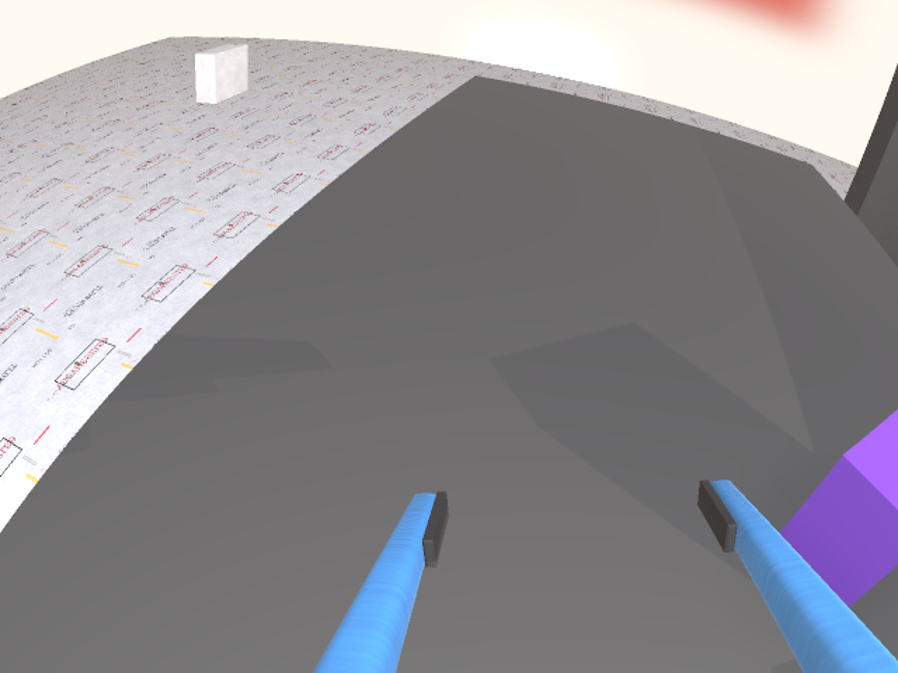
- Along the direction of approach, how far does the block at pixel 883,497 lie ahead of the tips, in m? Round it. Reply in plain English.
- Moving straight along its axis, the tool tip reaches the level of the block at pixel 883,497 after 0.01 m.
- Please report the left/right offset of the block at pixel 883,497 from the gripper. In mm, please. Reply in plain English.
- The side-to-side move that centers the gripper on the block at pixel 883,497 is 104 mm right.
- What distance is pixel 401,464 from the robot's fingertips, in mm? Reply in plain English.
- The distance from the fingertips to pixel 401,464 is 98 mm.
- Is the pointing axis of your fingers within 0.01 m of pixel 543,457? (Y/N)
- N
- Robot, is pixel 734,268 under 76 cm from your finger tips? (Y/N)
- Y
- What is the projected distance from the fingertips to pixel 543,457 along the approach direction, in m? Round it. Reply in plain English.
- Moving straight along its axis, the tool tip reaches the level of pixel 543,457 after 0.09 m.
